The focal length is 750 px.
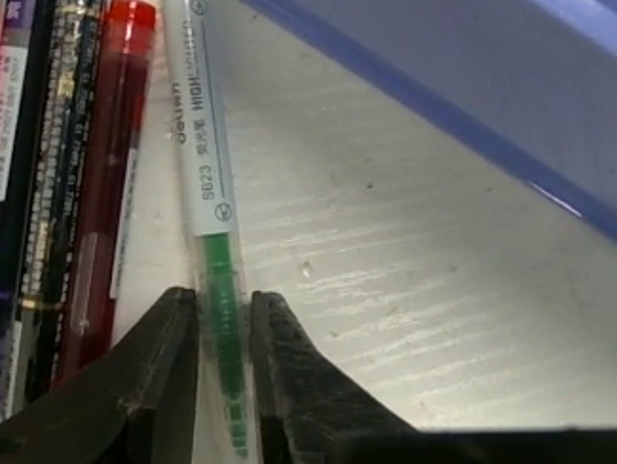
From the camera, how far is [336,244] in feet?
0.508

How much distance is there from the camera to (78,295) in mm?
144

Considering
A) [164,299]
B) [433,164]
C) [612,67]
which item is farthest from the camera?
[433,164]

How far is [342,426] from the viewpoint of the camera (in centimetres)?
8.1

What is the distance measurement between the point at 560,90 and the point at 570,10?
0.025 metres

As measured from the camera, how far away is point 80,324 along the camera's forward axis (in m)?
0.144

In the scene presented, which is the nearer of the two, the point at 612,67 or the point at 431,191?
the point at 612,67

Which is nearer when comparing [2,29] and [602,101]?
[602,101]

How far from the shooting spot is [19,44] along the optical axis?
142 millimetres

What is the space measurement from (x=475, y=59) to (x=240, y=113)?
56 mm

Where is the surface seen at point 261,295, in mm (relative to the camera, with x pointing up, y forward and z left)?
(-12, 138, 9)

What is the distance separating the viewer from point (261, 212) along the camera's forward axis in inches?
6.03

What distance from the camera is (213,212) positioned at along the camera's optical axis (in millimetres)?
149

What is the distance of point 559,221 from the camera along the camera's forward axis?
159 mm

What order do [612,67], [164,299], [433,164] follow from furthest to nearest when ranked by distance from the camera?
[433,164] > [164,299] > [612,67]

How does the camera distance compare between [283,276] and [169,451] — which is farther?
[283,276]

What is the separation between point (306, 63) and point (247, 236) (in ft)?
0.123

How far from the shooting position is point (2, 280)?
14.3cm

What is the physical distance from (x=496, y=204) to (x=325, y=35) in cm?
5.0

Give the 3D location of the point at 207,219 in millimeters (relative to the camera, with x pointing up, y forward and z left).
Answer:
(2, 149, 20)

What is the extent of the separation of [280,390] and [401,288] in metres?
0.069

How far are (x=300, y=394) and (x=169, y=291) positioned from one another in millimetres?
57

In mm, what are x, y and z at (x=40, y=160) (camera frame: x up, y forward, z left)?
(14, 143, 53)
